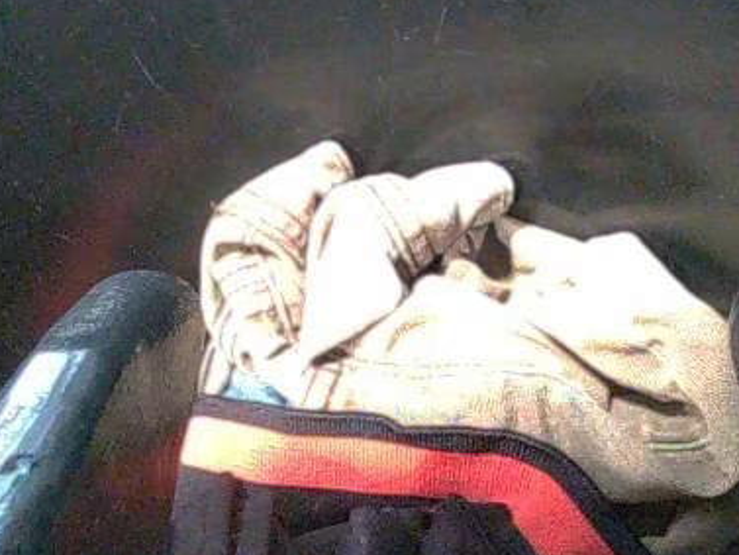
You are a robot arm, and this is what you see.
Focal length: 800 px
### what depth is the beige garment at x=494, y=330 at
The camera sees the beige garment at x=494, y=330 at a depth of 23.3 cm.

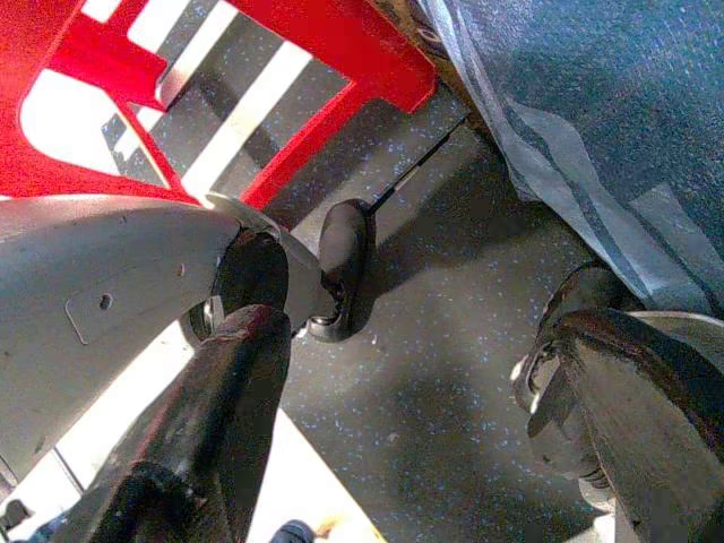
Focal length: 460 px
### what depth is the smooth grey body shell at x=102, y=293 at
The camera sees the smooth grey body shell at x=102, y=293 at a depth of 17.7 cm.

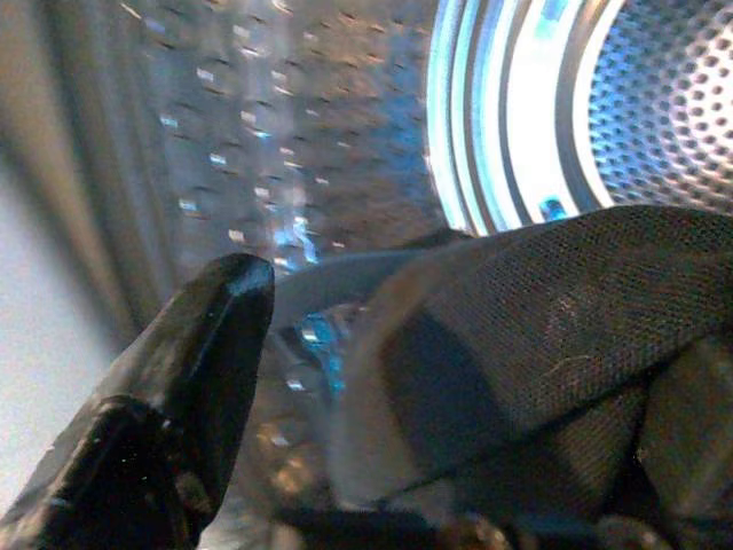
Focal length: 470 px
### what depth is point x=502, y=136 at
The camera sees point x=502, y=136 at a depth of 48.6 cm.

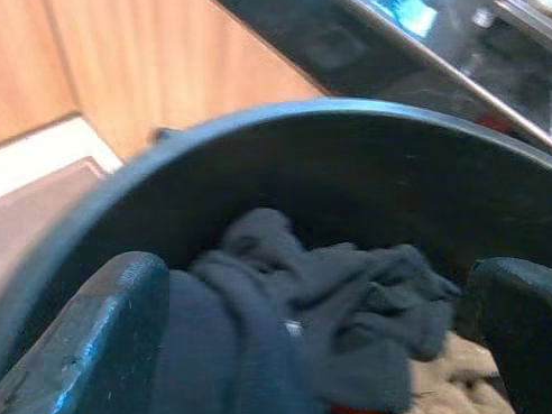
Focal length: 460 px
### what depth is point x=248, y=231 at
The camera sees point x=248, y=231 at a depth of 26.4 cm.

